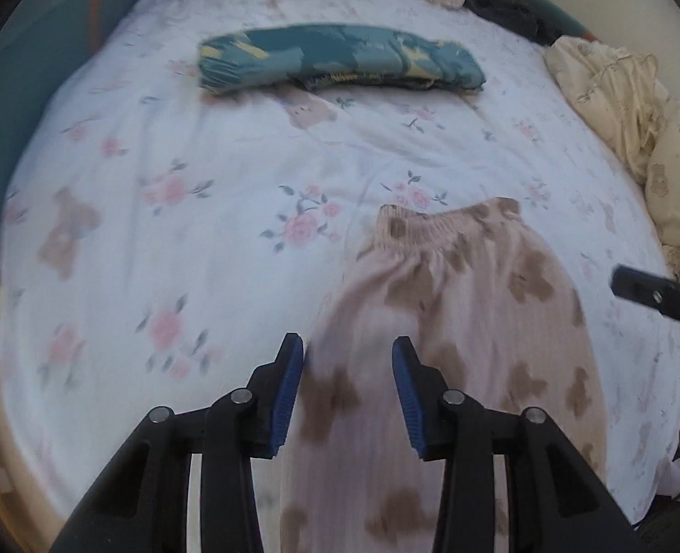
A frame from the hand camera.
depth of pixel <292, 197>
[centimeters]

about 17.5 cm

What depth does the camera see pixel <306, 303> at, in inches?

about 6.3 in

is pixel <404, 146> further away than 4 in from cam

yes

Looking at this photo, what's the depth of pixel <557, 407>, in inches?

about 5.7 in

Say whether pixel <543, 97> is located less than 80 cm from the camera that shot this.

yes

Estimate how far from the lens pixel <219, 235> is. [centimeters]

about 15.8 cm

